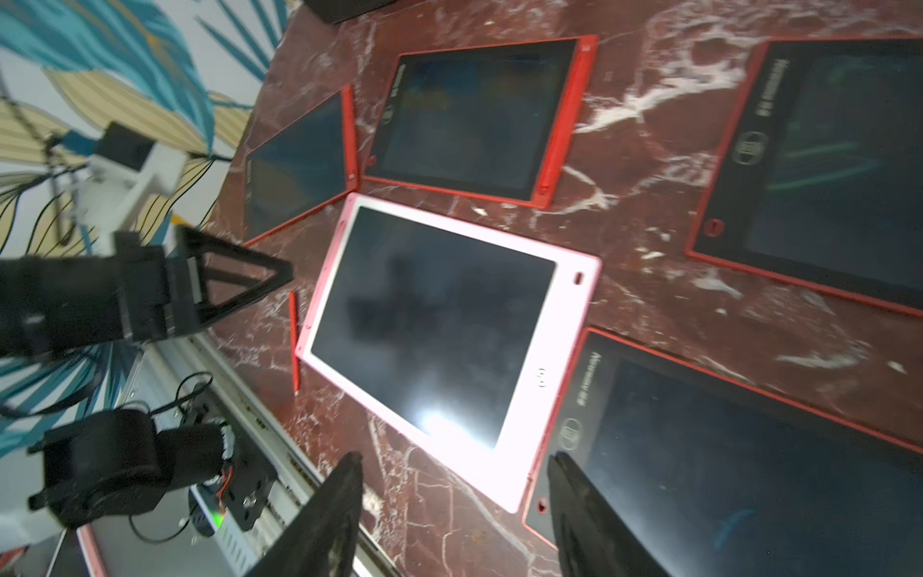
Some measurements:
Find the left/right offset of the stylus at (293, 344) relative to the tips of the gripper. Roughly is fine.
Left 19cm
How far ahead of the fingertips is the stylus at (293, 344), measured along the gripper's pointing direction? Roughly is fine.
~25cm
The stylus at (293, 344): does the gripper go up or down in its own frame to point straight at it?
Down
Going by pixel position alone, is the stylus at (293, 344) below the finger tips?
No
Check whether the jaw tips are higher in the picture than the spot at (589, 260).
No
